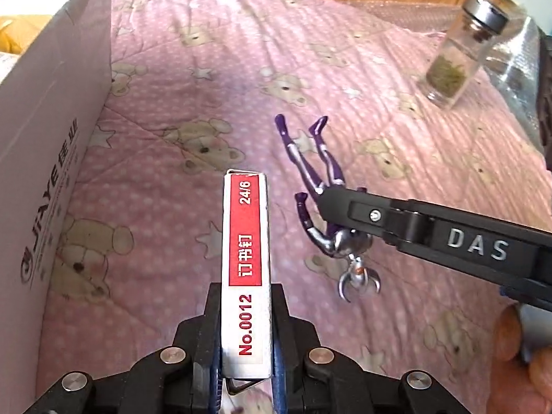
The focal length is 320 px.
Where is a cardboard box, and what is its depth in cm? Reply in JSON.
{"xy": [245, 251], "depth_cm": 9.7}
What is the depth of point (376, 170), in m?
0.28
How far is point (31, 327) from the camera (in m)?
0.13
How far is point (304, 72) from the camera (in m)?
0.34
